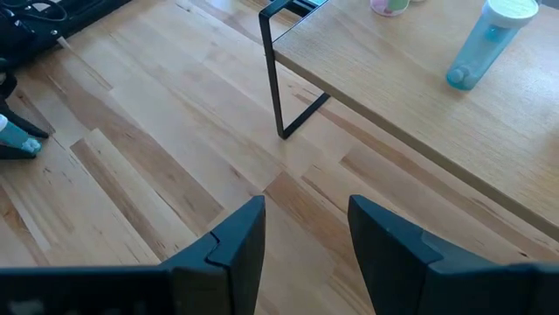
1. Tell me how far into the scene the spot at pixel (x=448, y=82) sits, measured from the camera. Use a full sentence.
The z-distance from the camera to the spot at pixel (x=448, y=82) is 218 millimeters.
2. Which lies at a shorter distance from the camera: the spot at pixel (x=188, y=208) or the spot at pixel (x=501, y=144)? Use a full sentence.
The nearer to the camera, of the spot at pixel (x=188, y=208) and the spot at pixel (x=501, y=144), is the spot at pixel (x=501, y=144).
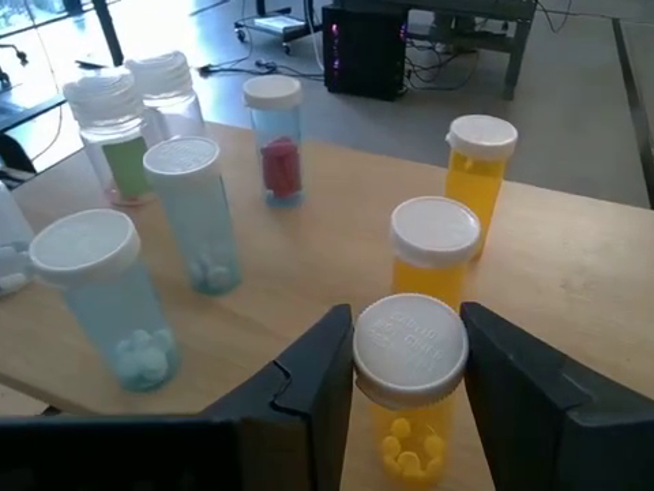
3. Tell me how far into the scene the spot at pixel (x=387, y=132) sits, measured from the camera. Use a full sentence.
The z-distance from the camera to the spot at pixel (x=387, y=132) is 2412 millimeters.
4. Which lies at a shorter distance from the camera: the spot at pixel (x=416, y=177) or the spot at pixel (x=651, y=383)? Use a full sentence.
The nearer to the camera, of the spot at pixel (x=416, y=177) and the spot at pixel (x=651, y=383), is the spot at pixel (x=651, y=383).
